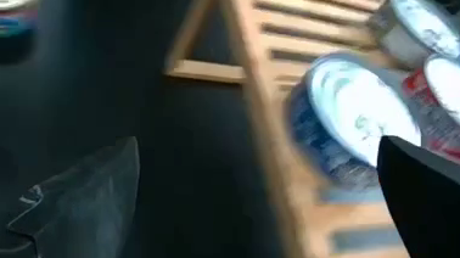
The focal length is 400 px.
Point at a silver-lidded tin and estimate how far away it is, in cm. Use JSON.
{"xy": [418, 33], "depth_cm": 33.1}
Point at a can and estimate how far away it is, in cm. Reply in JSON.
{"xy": [347, 104], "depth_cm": 23.8}
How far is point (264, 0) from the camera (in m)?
0.328
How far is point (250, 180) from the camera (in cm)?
42.2
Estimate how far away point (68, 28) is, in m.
0.443
